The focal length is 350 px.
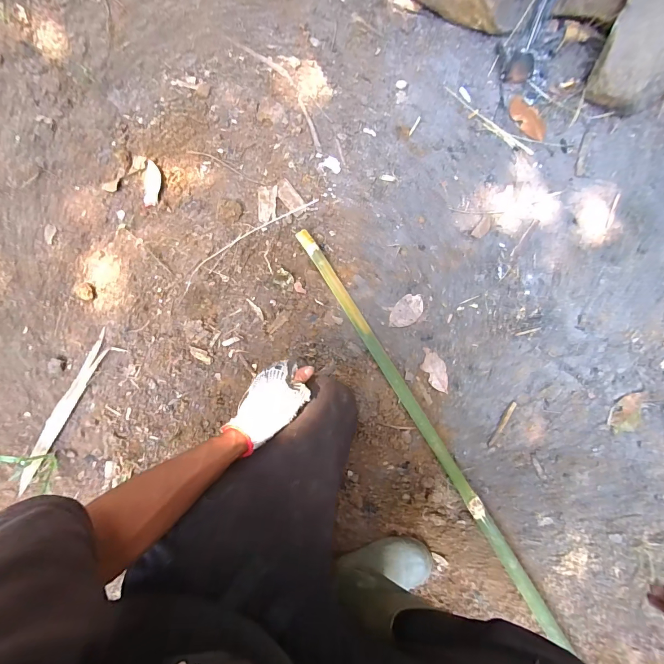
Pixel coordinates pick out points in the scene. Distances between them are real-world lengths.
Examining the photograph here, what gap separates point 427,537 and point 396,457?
0.168 m

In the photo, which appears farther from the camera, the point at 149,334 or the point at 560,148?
the point at 560,148

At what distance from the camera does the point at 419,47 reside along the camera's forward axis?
2.371ft

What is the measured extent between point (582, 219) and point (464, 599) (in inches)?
31.79

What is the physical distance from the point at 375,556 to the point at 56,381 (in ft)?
2.151

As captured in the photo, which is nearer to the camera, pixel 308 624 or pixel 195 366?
pixel 308 624

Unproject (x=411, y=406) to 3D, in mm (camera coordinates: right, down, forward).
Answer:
(148, 137, 628)

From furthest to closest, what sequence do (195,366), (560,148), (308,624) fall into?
(560,148) → (195,366) → (308,624)

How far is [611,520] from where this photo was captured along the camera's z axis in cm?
65.9

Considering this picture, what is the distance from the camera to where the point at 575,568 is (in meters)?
0.653

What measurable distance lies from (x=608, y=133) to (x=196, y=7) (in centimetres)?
89.9

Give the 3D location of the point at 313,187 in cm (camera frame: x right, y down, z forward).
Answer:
(-3.4, -28.0, 67.6)

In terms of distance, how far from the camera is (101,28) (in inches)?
27.29

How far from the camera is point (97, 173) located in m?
0.686

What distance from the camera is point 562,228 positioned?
70.7 centimetres

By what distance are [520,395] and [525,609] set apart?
1.309 ft

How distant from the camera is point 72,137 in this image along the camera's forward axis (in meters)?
0.675

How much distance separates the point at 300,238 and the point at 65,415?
0.524 metres

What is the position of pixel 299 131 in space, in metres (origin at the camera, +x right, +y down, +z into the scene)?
(-0.061, -0.393, 0.683)

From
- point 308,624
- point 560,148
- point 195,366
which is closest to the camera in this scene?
point 308,624

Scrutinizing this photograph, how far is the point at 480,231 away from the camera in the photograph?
694 mm

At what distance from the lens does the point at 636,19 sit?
24.18 inches
